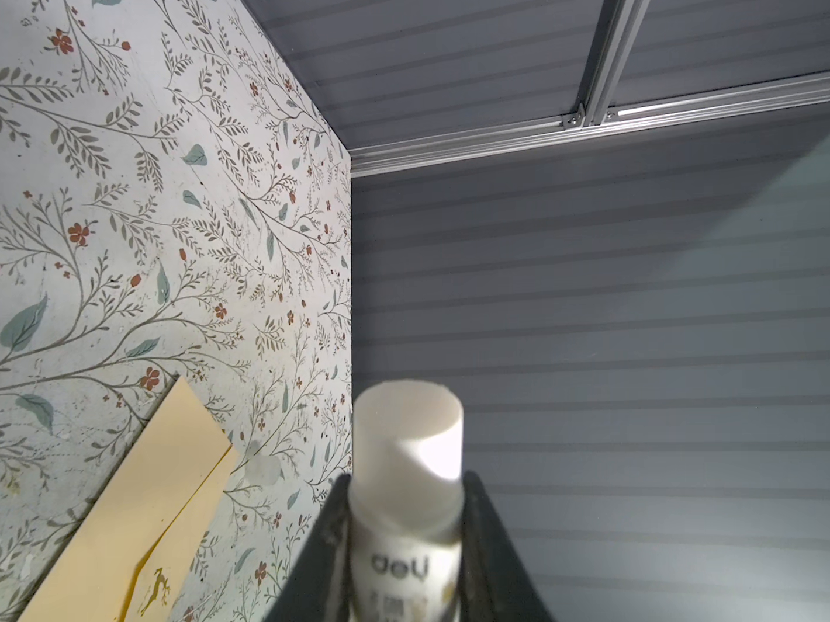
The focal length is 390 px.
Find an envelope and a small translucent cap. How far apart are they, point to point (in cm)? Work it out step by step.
Envelope: pixel (118, 574), depth ≈ 25.0 cm
Small translucent cap: pixel (406, 482), depth ≈ 7.3 cm
Gap in the image plane ≈ 23.3 cm
Depth gap = 25.0 − 7.3 = 17.7 cm
Distance = √(gap in the image plane² + depth gap²) = √(23.3² + 17.7²) = 29.3 cm
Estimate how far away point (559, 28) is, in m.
0.536
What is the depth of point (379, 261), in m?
0.758
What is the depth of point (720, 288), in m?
0.611
